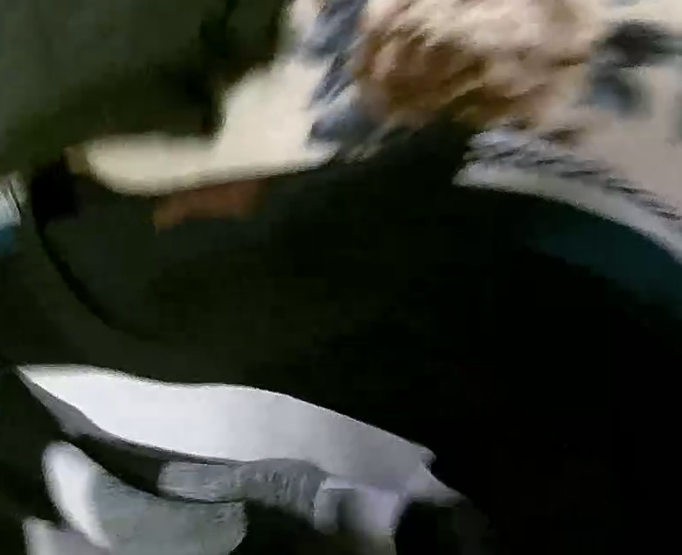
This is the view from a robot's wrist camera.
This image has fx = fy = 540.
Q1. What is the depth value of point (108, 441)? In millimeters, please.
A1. 213 mm

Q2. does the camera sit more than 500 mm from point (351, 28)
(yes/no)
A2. no

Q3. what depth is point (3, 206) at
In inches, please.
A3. 10.9 in

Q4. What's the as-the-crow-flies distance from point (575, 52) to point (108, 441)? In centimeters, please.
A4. 25.1 cm

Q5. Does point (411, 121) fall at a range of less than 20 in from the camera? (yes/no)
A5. yes

